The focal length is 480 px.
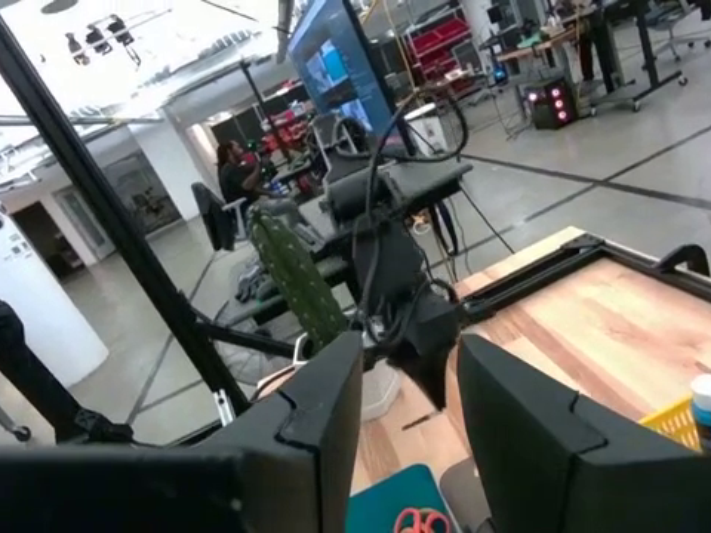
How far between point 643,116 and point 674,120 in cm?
48.4

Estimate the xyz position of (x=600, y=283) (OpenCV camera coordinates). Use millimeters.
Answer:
(424, 30, 820)

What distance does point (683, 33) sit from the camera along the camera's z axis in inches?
212.27

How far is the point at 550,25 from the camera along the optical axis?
492.6 centimetres

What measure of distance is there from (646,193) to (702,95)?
1855 millimetres

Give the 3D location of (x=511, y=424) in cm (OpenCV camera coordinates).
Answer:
(2.4, 2.5, 7.4)

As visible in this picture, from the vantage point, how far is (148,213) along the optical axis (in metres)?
5.505

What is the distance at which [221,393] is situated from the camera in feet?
2.771

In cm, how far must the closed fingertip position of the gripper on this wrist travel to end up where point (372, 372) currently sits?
66.0

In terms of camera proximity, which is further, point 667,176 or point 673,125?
point 673,125

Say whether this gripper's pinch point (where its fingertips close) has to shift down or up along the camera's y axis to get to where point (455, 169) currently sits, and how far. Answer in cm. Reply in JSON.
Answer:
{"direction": "up", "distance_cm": 29.7}

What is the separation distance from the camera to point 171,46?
4965 millimetres

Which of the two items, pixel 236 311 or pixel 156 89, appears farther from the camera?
pixel 156 89

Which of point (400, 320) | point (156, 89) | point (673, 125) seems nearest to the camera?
point (400, 320)

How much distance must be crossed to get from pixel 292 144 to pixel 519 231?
288.0cm

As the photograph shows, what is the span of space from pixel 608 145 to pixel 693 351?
3929 millimetres

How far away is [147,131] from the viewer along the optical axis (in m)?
5.234

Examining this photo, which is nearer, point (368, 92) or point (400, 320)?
point (400, 320)

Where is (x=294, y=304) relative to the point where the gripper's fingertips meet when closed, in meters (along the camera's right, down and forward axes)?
(-0.106, 0.038, 0.623)

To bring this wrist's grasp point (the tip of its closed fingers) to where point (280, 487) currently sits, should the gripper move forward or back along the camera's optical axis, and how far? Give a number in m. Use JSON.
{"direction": "back", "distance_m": 0.064}

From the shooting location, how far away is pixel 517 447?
72 mm

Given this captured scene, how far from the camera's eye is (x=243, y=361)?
237.5 centimetres

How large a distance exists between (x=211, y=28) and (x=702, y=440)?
17.997 feet

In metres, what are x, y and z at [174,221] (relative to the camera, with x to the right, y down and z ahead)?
(-2.119, -0.527, 5.662)

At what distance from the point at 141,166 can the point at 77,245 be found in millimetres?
1141

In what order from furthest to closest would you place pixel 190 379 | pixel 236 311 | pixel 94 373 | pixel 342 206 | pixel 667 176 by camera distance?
1. pixel 94 373
2. pixel 190 379
3. pixel 667 176
4. pixel 236 311
5. pixel 342 206

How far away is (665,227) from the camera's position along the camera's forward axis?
2.551 metres
